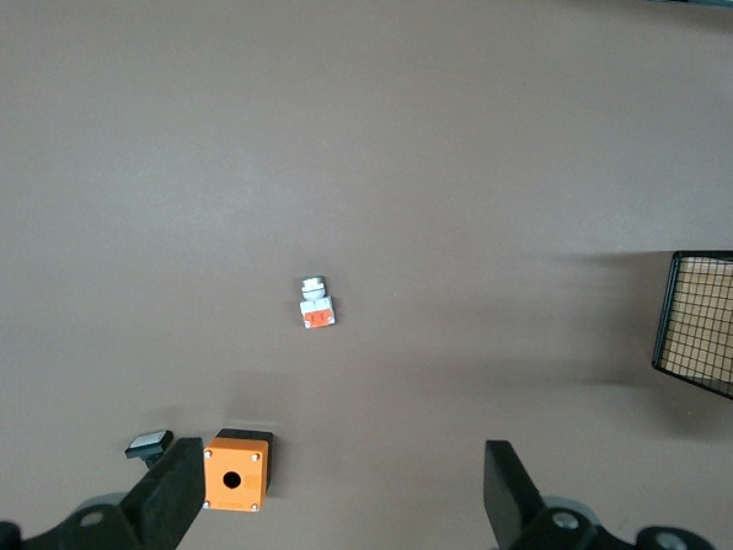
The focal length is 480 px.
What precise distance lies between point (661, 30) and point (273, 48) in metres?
0.489

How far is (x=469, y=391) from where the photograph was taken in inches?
24.62

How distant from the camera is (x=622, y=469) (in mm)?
629

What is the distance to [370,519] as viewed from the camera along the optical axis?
2.090 ft

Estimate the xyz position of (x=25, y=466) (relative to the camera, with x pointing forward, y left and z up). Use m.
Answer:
(0.635, 0.458, -0.258)

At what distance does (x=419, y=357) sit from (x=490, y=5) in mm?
454

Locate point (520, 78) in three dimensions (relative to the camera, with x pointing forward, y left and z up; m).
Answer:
(0.603, -0.195, 0.249)

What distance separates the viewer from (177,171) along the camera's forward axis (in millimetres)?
612

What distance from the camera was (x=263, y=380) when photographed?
24.68 inches

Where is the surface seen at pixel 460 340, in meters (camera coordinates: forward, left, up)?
(0.622, -0.123, -0.086)

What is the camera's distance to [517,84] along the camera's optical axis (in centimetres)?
60.3

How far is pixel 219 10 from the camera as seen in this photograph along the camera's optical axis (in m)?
0.601

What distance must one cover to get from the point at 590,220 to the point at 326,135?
1.172ft

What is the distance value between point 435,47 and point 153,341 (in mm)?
524

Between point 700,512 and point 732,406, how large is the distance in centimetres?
15.2

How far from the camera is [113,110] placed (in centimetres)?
60.9

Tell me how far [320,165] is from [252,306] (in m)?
0.202

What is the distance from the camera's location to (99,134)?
0.610 meters
